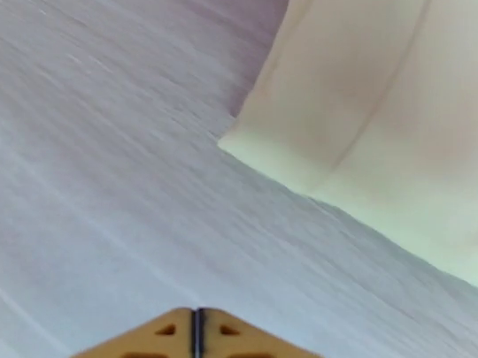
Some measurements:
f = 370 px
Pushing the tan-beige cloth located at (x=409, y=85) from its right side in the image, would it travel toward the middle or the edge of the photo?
the middle
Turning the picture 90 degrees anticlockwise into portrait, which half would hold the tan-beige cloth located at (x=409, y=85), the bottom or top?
top
